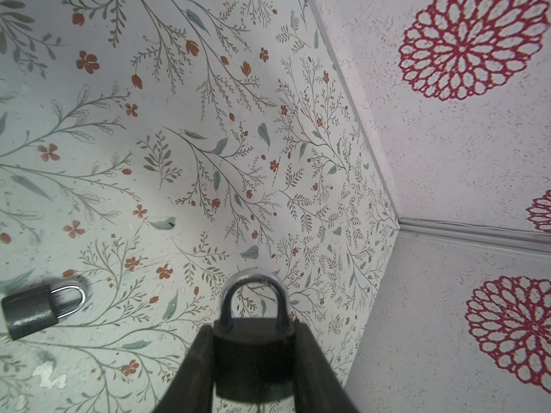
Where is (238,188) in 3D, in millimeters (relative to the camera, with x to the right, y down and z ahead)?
(-51, -23, 307)

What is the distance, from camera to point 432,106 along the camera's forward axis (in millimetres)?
474

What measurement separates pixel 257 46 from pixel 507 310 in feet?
2.335

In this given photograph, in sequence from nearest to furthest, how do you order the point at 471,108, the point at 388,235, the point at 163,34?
the point at 163,34 < the point at 471,108 < the point at 388,235

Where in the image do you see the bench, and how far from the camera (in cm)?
(159,106), 22.9 cm

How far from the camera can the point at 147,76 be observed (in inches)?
8.63

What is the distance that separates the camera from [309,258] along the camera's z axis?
16.85 inches

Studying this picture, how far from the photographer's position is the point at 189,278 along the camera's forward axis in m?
0.268

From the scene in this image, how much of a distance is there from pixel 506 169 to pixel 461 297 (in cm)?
29.3

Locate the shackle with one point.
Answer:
[254,279]

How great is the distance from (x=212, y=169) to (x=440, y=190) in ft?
1.959

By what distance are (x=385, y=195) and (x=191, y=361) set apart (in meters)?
0.653

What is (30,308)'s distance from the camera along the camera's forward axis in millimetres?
163

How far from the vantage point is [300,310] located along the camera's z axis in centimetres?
42.2

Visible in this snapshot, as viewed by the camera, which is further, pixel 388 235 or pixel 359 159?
pixel 388 235

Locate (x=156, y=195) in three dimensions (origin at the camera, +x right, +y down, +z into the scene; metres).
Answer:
(-0.127, -0.011, 0.234)

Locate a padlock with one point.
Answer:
[254, 361]

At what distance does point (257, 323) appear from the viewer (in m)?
0.092

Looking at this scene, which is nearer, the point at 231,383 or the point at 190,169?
the point at 231,383

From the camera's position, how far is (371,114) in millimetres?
544
